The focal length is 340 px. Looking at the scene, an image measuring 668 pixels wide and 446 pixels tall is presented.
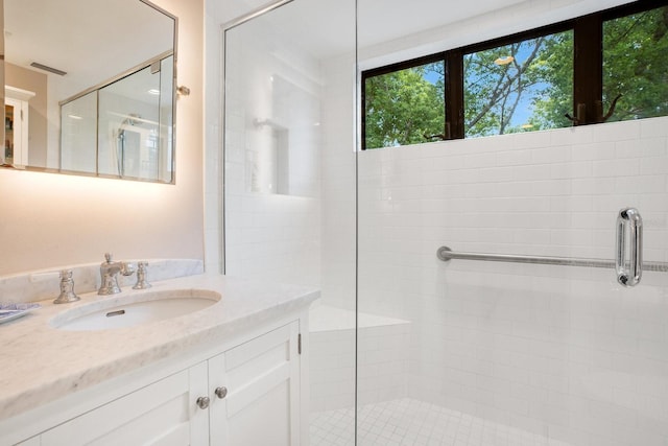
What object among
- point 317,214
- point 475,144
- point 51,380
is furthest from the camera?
point 317,214

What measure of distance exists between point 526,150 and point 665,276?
2.67 feet

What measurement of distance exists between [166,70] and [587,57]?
2.03m

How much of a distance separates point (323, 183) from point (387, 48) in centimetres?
95

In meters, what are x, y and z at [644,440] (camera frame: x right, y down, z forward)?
(1.38, 0.96, 1.51)

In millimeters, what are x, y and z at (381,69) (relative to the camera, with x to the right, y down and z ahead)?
(316, -1020, 2260)

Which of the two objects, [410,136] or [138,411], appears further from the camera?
[410,136]

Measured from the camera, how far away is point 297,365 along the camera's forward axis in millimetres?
1057

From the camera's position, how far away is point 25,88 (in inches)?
38.1

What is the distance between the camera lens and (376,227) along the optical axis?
7.15 feet

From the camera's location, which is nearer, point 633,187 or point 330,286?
point 633,187

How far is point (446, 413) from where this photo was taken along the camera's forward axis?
188 cm

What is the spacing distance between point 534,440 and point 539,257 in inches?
35.2

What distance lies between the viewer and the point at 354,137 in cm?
220

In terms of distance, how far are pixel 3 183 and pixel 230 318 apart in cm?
75

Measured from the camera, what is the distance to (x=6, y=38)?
941mm

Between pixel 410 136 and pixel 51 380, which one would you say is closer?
pixel 51 380

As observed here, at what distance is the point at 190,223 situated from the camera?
149 centimetres

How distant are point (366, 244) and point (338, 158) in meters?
0.60

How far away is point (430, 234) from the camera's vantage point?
2.05 meters

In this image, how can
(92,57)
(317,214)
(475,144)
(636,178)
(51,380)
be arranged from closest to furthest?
1. (51,380)
2. (92,57)
3. (636,178)
4. (475,144)
5. (317,214)

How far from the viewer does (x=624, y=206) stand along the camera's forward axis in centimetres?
157

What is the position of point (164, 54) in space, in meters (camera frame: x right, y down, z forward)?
(-0.69, -0.68, 1.38)
